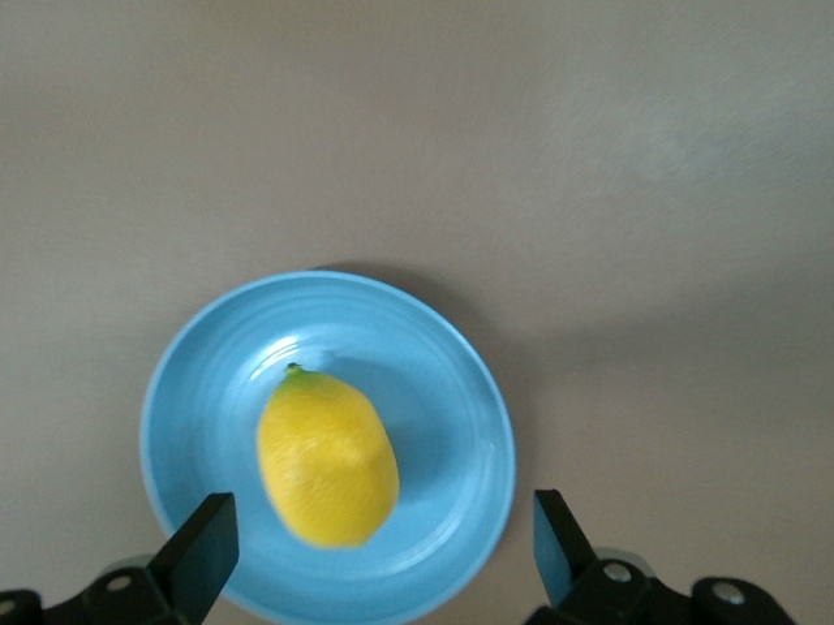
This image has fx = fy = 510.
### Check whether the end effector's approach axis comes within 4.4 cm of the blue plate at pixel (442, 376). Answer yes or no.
Yes

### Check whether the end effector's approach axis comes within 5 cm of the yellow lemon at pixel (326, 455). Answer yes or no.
Yes

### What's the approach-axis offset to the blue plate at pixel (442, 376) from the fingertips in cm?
Still 10.4 cm.

